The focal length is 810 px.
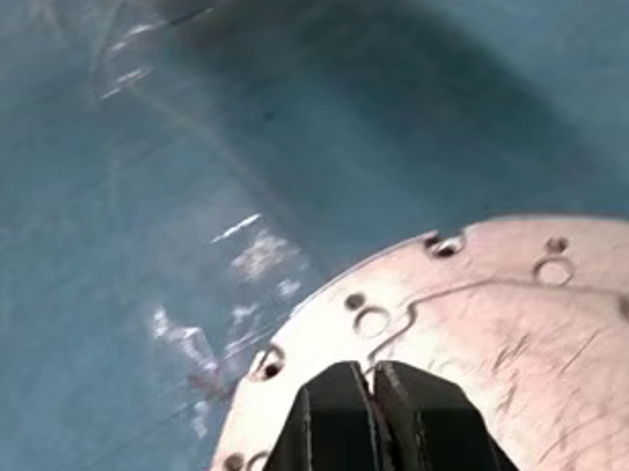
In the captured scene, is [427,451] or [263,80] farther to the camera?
[263,80]

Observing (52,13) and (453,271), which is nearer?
(453,271)

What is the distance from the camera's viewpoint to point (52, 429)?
7.14 inches

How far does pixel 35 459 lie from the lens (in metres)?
0.177

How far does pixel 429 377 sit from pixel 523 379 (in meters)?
0.032

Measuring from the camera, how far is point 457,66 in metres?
0.213

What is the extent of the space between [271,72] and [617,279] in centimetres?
13.1

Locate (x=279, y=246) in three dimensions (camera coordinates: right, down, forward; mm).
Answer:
(-9, 3, 195)

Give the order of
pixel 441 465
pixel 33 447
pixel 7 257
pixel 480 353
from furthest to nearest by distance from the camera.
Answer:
1. pixel 7 257
2. pixel 33 447
3. pixel 480 353
4. pixel 441 465

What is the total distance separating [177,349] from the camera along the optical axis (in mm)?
185

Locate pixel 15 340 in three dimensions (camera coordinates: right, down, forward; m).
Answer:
(-0.076, 0.027, 0.200)

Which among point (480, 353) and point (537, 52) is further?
point (537, 52)

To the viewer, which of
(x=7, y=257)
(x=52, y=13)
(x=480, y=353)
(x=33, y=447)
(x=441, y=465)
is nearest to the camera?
(x=441, y=465)

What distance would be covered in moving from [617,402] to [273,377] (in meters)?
0.054

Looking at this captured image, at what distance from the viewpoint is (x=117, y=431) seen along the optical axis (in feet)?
0.578

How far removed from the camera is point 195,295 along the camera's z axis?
193mm

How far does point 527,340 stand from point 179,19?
0.175 m

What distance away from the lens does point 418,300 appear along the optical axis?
0.133 m

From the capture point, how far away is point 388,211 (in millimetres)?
192

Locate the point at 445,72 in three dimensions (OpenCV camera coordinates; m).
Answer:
(0.033, -0.041, 0.213)

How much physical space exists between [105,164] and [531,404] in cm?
15.2

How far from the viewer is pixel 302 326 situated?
140 millimetres

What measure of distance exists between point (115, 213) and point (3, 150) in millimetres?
56
